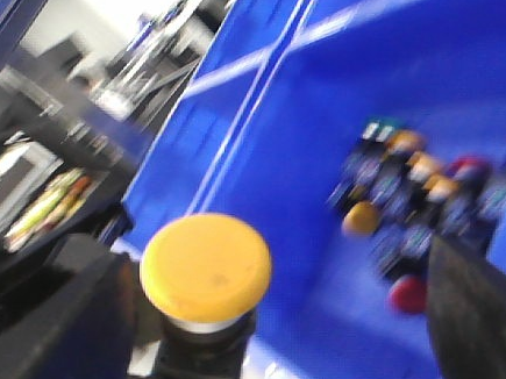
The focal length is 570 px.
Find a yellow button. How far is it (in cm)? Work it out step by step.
Location: (206, 266)
Edge pixels: (141, 268), (270, 268)
Size in the image = 270 - 141 = 129 px
Actual size ≈ 3.8 cm
Depth = focal length * actual size / size in the image = 570 * 3.8 / 129 = 16.8 cm
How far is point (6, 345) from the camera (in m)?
0.080
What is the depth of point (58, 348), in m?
0.081
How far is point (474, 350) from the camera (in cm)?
9.4
